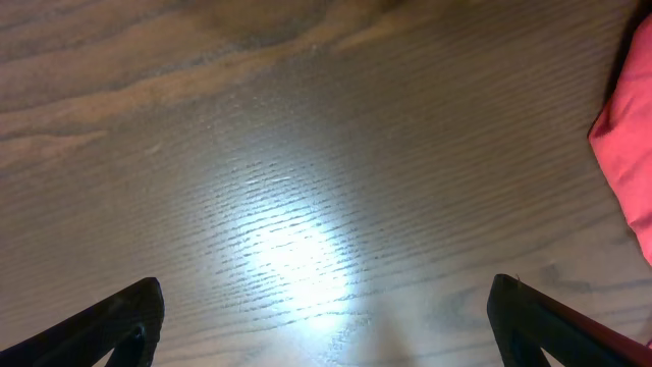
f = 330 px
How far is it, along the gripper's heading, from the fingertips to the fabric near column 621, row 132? around 4.6in
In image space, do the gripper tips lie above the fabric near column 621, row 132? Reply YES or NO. NO
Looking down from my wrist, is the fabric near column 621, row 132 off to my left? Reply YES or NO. NO
